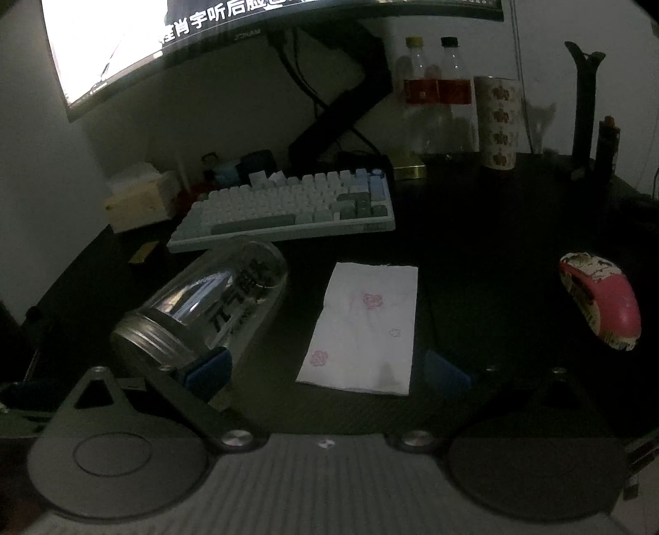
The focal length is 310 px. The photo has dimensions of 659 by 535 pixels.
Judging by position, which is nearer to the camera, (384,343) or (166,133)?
(384,343)

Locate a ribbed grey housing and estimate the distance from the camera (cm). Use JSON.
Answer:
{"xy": [325, 485], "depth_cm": 4.6}

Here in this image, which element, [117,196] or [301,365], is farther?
[117,196]

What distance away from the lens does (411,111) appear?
1.660 ft

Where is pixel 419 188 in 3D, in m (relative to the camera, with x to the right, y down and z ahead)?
(0.132, -0.140, 0.433)

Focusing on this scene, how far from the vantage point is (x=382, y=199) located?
37.4 centimetres

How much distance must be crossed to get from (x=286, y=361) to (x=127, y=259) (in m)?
0.36

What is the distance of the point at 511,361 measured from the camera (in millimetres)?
195

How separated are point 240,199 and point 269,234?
0.342 ft

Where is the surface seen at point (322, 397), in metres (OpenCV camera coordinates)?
(-0.006, 0.081, 0.204)

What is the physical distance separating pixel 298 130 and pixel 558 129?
571 mm

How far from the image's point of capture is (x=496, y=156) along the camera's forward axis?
41.9 centimetres

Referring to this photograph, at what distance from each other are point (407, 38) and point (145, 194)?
0.53 meters

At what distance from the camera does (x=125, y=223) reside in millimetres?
486

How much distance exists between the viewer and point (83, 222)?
2.216ft

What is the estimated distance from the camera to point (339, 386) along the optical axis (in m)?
0.21

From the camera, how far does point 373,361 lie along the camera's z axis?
0.22m

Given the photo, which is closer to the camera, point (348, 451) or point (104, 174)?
point (348, 451)
